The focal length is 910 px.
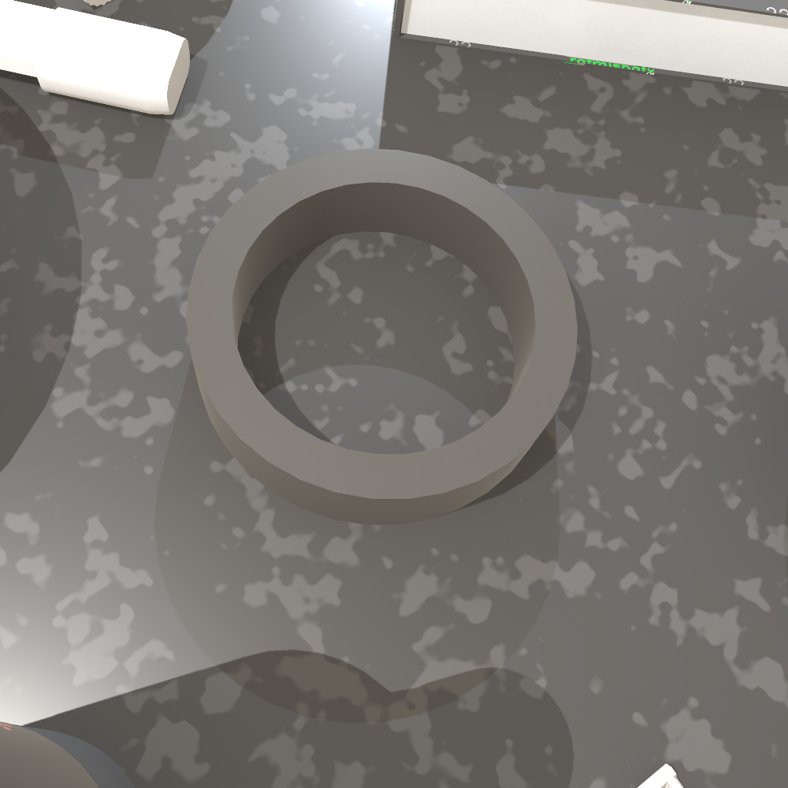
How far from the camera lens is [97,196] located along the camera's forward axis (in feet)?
0.850

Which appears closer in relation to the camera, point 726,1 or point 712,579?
point 712,579

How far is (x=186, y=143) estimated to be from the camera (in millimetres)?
269

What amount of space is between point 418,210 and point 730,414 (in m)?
0.103

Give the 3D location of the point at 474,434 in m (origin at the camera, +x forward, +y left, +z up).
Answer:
(0.217, -0.019, -0.010)

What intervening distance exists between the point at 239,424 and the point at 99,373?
0.051 m

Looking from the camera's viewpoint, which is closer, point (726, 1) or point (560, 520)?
point (560, 520)

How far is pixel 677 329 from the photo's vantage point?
0.262 meters

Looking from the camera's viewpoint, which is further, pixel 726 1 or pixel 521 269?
pixel 726 1

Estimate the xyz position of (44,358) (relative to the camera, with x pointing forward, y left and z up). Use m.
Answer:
(0.239, 0.092, 0.009)

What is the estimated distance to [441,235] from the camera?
25.8 cm

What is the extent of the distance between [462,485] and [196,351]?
0.232 feet

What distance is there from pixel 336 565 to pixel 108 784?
0.072 m

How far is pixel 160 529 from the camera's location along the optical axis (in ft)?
0.738

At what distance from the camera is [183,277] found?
252 mm

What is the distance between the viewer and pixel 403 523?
0.759 feet

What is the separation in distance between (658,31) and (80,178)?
0.591 ft

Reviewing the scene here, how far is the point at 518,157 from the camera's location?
0.279 m

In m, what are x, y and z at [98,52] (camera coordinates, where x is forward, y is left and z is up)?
(0.260, 0.084, 0.097)

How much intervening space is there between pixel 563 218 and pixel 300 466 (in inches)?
4.64

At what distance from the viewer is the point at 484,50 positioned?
0.963 feet
